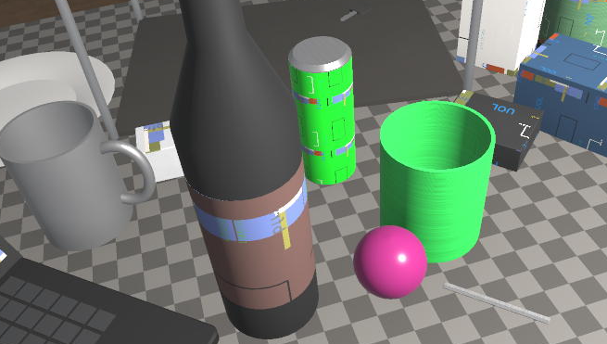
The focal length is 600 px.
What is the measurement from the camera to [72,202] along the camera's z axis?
500mm

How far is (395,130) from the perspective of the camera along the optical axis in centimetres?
48.9

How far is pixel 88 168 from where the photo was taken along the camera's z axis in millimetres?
493

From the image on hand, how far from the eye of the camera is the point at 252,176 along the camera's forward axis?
1.119 feet

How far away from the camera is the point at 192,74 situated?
0.32m

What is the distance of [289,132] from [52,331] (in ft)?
0.87

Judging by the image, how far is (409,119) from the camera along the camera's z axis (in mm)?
492

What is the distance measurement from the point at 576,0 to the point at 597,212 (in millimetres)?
214

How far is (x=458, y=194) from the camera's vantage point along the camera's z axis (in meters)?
0.44

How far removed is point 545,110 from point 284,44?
33.0 cm

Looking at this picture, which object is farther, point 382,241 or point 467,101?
point 467,101

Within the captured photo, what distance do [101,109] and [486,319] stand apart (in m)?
0.43

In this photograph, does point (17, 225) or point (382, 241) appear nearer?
point (382, 241)

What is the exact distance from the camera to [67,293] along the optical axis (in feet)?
1.60

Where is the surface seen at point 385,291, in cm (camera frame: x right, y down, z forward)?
(6.1, 8.9, 44.2)

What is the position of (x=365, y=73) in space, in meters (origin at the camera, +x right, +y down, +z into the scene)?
(0.072, -0.114, 0.695)
